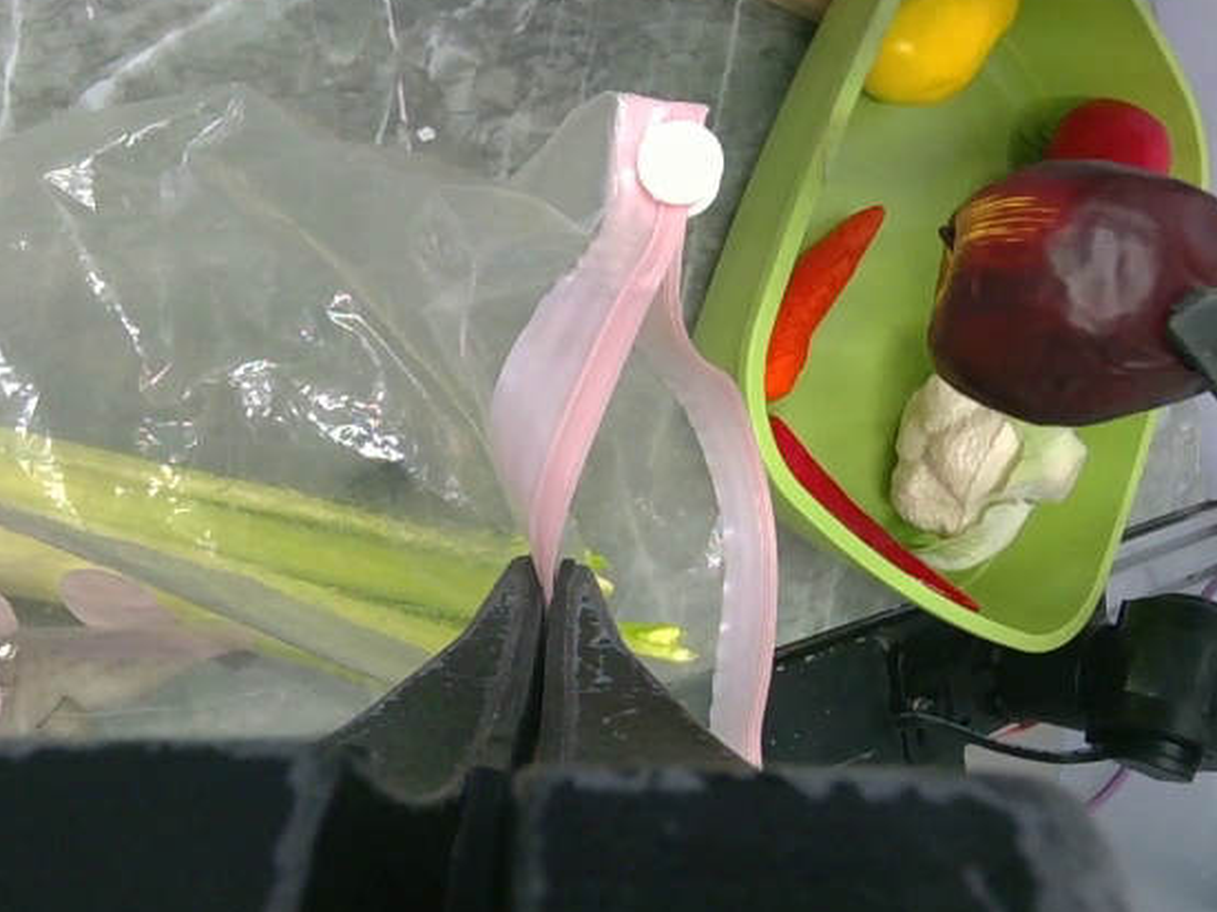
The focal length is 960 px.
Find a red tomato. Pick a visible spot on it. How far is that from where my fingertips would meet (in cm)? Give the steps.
Where the fingertips would meet: at (557, 581), depth ≈ 14.9 cm
Red tomato: at (1109, 133), depth ≈ 53.2 cm
Forward = object depth - fingertip depth = 53.2 - 14.9 = 38.3 cm
Right of the fingertips ≈ 29.4 cm
Down from the fingertips ≈ -20.5 cm
Straight-line distance = √(forward² + right² + down²) = √(38.3² + 29.4² + (-20.5)²) = 52.5 cm
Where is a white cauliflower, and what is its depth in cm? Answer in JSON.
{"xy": [970, 463], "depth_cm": 45.6}
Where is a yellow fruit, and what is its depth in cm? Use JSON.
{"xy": [939, 25], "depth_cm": 46.7}
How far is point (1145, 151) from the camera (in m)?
0.529
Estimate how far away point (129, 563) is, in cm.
28.8
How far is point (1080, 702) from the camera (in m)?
0.503
